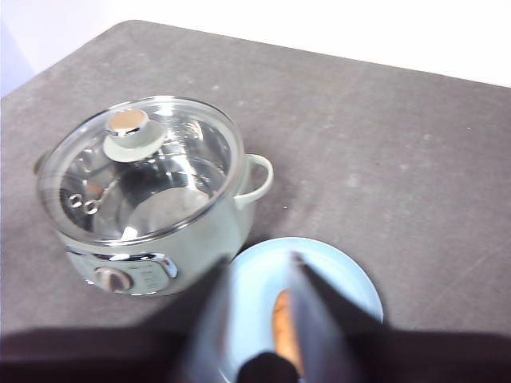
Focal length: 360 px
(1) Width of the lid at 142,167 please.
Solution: 23.7 cm
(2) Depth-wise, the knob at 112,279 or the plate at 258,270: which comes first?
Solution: the knob
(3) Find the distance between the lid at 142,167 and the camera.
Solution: 53.0 cm
